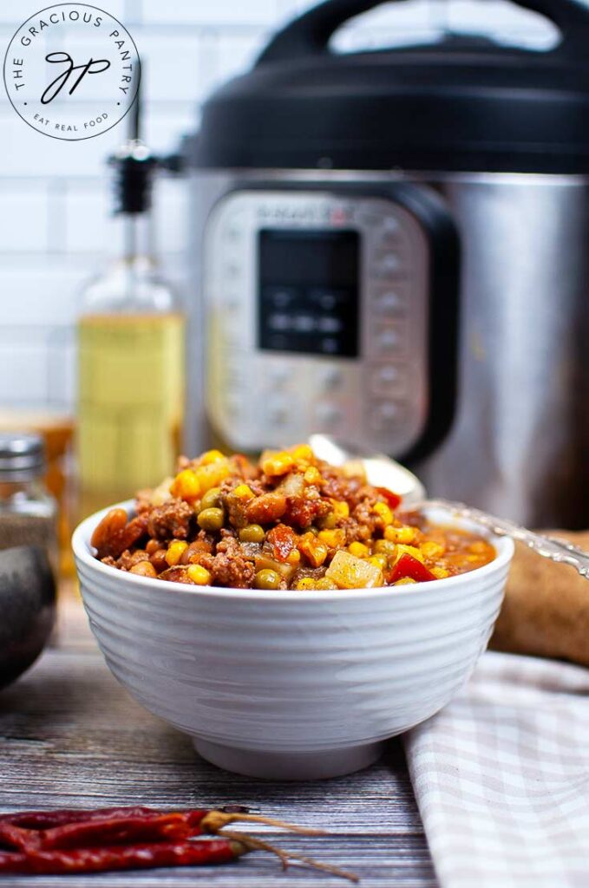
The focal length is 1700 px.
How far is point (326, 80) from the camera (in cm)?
81.9
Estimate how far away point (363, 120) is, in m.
0.813
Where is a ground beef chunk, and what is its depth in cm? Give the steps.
Location: (232, 564)
Endpoints: (221, 540), (242, 588)
Size in the image = √((242 − 221)² + (588 − 540)²) = 52 px
Real size ≈ 1.9 cm
Distance = focal length × real size / size in the image = 1700 × 1.9 / 52 = 62.1 cm
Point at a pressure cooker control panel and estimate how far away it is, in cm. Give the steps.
Location: (316, 320)
Endpoints: (294, 192), (338, 437)
Size in the image = √((338 − 294)² + (437 − 192)²) = 249 px
Real size ≈ 12.5 cm
Distance = focal length × real size / size in the image = 1700 × 12.5 / 249 = 85.3 cm
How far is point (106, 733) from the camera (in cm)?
69.7
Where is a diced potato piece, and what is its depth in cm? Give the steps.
Location: (354, 571)
Endpoints: (329, 566), (382, 579)
Size in the image = √((382 − 329)² + (579 − 566)²) = 55 px
Real size ≈ 2.0 cm
Distance = focal length × real size / size in the image = 1700 × 2.0 / 55 = 61.8 cm
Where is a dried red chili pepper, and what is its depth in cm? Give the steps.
Location: (123, 829)
Endpoints: (40, 839), (199, 822)
Size in the image = √((199 − 40)² + (839 − 822)²) = 160 px
Real size ≈ 5.6 cm
Distance = focal length × real size / size in the image = 1700 × 5.6 / 160 = 59.5 cm
